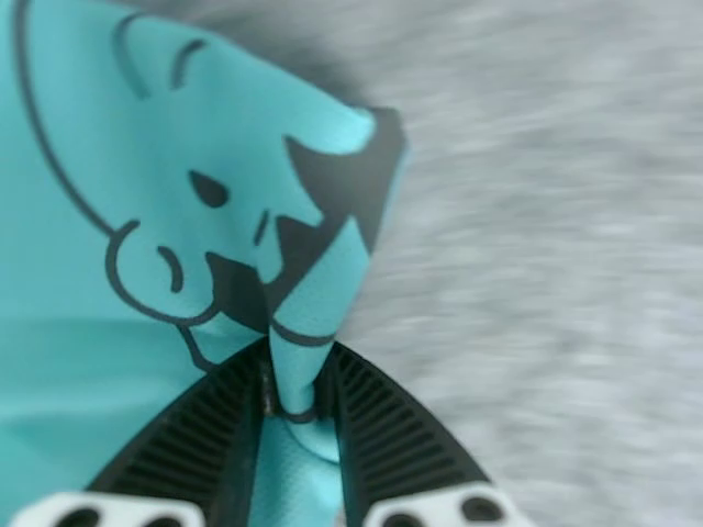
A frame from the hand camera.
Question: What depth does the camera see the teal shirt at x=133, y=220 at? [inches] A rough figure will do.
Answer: Approximately 5 in.

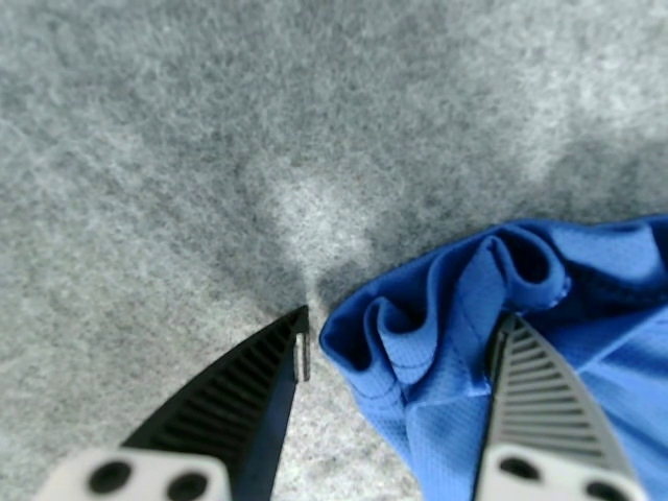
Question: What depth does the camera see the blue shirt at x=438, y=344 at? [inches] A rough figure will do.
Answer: Approximately 5 in.

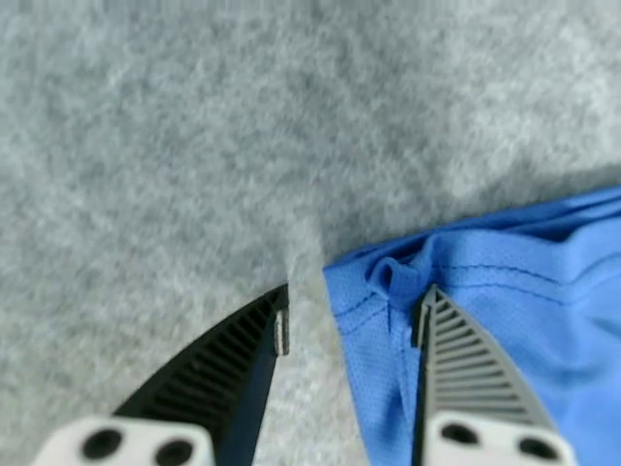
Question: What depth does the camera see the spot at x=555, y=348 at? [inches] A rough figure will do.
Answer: Approximately 6 in.

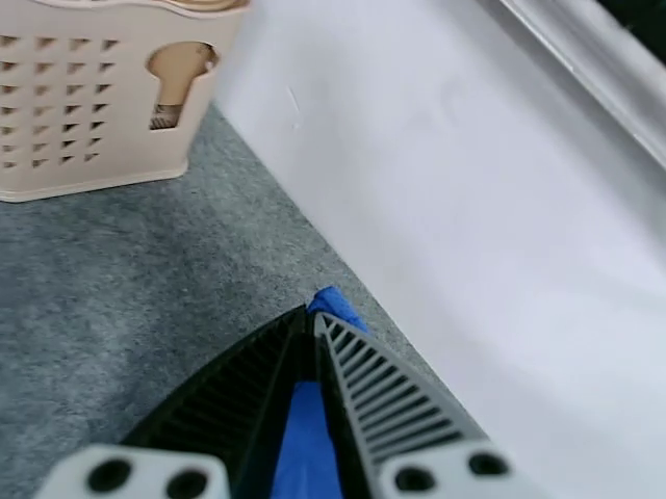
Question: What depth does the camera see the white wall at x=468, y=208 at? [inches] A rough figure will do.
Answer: Approximately 14 in.

